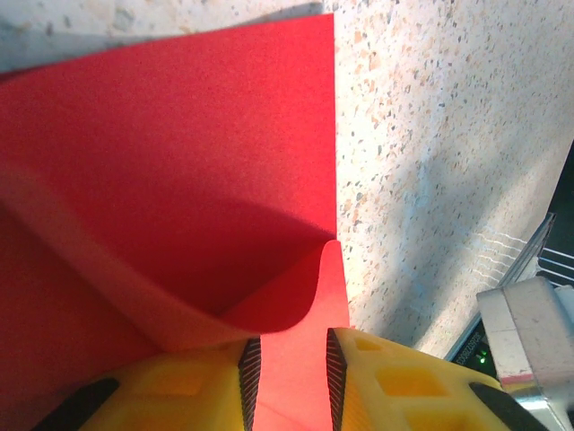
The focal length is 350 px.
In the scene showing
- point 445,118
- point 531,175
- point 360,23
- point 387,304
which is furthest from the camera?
point 531,175

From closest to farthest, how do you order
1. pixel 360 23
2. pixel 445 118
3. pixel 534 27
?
pixel 360 23
pixel 445 118
pixel 534 27

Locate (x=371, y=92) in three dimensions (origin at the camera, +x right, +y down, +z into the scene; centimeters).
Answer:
(2.4, -3.4, 9.7)

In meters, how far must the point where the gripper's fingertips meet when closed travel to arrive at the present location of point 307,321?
0.016

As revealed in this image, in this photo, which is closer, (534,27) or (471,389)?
(471,389)

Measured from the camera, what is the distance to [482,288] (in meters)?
0.312

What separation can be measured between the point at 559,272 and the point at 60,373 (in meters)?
0.678

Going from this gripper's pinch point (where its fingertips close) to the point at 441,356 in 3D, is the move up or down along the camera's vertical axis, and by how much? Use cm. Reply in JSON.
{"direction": "down", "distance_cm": 8.1}

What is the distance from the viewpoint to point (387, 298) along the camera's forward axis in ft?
0.512

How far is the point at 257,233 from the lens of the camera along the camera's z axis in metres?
0.082

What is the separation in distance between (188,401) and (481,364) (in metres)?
0.344

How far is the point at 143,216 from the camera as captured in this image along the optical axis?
61mm

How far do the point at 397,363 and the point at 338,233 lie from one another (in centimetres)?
4.7

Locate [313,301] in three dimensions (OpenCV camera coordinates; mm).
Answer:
(8, 26, 107)

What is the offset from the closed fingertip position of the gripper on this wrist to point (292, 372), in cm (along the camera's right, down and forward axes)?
(0.1, 1.7, 1.9)

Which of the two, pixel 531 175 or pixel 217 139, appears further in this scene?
pixel 531 175

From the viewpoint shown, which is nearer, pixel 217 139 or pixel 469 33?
pixel 217 139

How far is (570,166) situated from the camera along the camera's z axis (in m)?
0.489

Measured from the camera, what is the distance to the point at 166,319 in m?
0.070

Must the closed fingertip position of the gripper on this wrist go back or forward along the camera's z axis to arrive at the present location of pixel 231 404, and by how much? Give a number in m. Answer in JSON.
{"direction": "back", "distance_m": 0.033}

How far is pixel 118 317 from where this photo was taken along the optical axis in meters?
0.063

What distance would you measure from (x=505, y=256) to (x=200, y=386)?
36.2cm

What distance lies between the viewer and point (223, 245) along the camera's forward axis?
76mm

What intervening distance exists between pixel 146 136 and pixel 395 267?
123 mm

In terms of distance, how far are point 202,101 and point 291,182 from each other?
30 mm

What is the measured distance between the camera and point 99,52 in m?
0.048

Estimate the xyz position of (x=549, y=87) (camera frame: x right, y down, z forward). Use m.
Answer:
(0.185, -0.090, 0.244)
